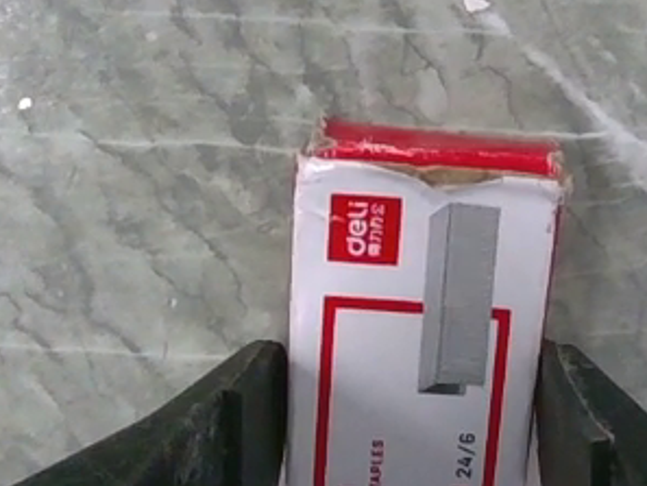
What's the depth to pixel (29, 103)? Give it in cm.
14.9 centimeters
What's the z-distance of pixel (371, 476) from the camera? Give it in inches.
5.5 inches
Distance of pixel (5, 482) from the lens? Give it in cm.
16.5 centimeters
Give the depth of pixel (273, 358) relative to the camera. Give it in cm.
14.5 centimeters
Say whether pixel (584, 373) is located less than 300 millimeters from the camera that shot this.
yep
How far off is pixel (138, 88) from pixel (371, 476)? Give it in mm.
68 millimeters
